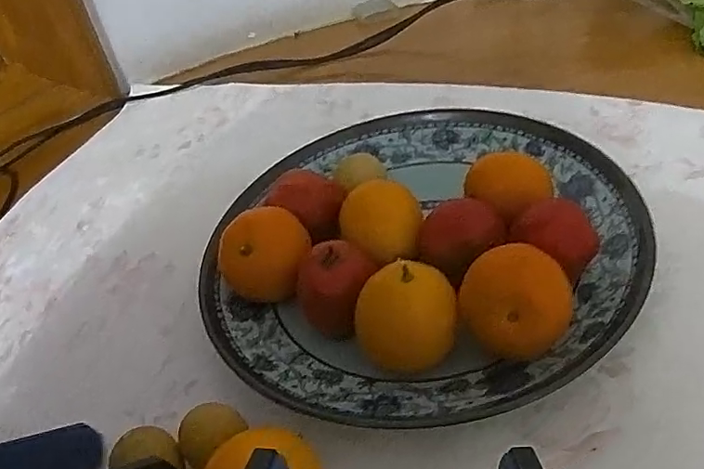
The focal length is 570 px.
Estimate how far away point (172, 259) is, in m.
0.259
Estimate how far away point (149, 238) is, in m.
0.275
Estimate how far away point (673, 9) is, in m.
0.348
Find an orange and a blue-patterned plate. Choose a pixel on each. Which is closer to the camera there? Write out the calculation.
Orange: pixel (516, 289), depth ≈ 16.5 cm
Blue-patterned plate: pixel (320, 377), depth ≈ 18.9 cm
Comparison: 16.5 < 18.9
Closer to the camera: orange
